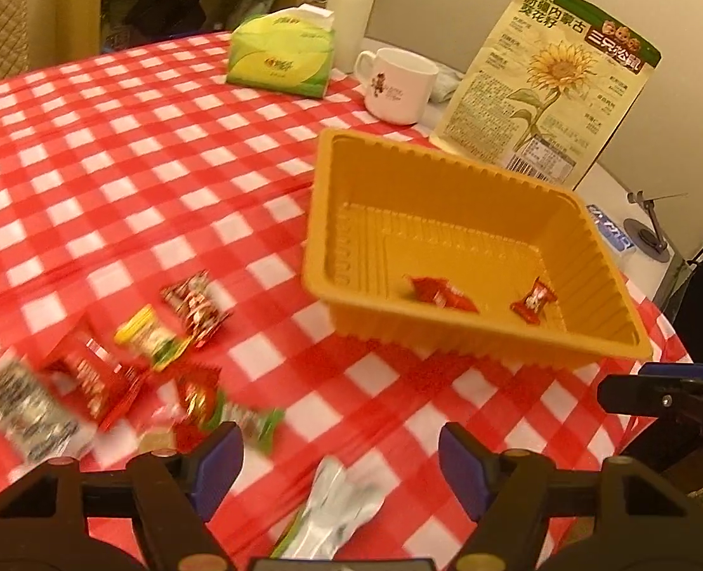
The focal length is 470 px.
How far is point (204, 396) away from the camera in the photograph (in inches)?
10.37

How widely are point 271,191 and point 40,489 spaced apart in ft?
1.25

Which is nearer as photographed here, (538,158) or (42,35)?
(538,158)

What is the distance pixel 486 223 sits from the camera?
0.47 m

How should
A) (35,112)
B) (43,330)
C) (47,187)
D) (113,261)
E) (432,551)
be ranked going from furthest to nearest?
(35,112), (47,187), (113,261), (43,330), (432,551)

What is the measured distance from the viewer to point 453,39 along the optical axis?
1.26 meters

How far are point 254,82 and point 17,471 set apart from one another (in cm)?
53.3

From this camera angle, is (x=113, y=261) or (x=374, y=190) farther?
(x=374, y=190)

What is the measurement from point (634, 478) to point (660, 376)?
0.515 ft

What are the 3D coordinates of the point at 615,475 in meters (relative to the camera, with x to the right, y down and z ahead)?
(0.054, 0.038, 0.080)

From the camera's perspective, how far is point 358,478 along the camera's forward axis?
0.879 feet

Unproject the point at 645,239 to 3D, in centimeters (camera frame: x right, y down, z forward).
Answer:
(43.3, -7.4, 60.1)

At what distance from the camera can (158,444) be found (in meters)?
0.24

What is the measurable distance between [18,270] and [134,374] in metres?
0.15

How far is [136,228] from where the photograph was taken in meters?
0.37

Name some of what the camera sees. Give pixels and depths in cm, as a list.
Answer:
- yellow plastic tray (354, 219): 44.0 cm
- big sunflower-seed bag (552, 85): 49.8 cm
- checkered tabletop (37, 167): 39.2 cm

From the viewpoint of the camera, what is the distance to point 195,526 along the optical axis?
67 millimetres

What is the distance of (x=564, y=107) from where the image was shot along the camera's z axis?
498mm
